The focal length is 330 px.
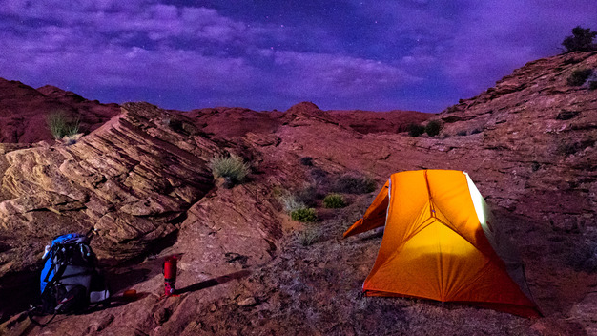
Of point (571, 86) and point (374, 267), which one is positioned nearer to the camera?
point (374, 267)

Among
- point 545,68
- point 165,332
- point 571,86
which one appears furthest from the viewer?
point 545,68

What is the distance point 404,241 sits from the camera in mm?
5702

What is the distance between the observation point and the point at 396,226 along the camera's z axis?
19.8 feet

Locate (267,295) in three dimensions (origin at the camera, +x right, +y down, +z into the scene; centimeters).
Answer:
(-56, 229, 599)

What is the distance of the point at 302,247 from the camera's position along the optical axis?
7994 mm

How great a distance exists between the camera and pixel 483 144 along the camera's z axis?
537 inches

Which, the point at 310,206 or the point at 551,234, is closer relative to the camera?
the point at 551,234

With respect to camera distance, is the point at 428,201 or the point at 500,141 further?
the point at 500,141

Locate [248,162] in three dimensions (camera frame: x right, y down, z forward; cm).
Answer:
(-196, -21, 1273)

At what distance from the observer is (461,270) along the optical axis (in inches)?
211

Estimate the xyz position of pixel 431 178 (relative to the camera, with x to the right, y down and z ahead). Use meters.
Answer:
(2.53, 0.20, 6.30)

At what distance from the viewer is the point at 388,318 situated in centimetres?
506

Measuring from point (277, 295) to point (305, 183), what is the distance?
615cm

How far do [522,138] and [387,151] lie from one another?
5.47 meters

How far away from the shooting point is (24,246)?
6320 millimetres

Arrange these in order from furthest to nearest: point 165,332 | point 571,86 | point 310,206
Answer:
point 571,86, point 310,206, point 165,332

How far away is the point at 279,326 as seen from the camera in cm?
504

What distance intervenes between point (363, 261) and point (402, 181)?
1868mm

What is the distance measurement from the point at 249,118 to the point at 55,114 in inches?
484

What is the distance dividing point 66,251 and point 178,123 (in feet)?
27.6

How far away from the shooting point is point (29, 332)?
200 inches

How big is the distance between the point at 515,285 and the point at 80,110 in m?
26.6
